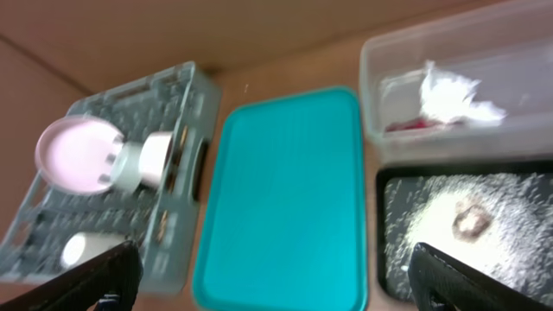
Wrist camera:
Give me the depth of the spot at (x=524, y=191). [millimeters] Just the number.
362
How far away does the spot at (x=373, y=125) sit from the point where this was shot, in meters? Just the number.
0.417
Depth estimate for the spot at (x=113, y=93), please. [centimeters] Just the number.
78.3
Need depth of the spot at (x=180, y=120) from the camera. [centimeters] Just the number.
58.3
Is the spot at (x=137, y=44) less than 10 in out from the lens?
no
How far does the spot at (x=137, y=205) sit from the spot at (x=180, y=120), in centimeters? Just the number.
23.1
